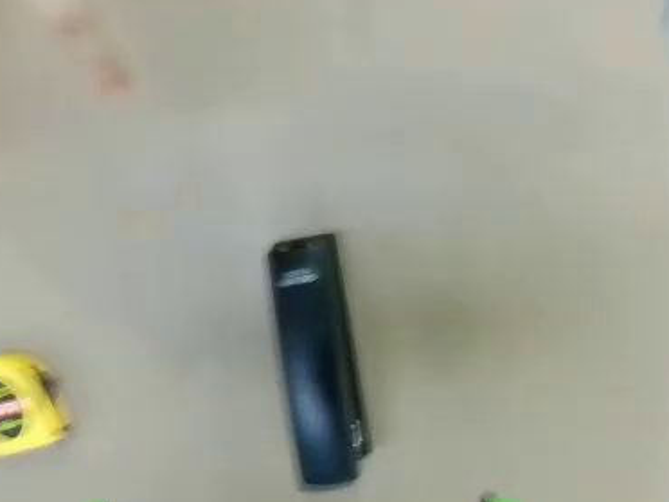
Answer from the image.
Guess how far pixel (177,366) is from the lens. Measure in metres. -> About 0.342 metres.
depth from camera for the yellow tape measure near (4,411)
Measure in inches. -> It's 13.1 inches away.
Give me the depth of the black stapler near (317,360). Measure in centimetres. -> 28.9 centimetres.
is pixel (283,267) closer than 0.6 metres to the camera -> yes
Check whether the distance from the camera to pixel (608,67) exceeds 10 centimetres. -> yes
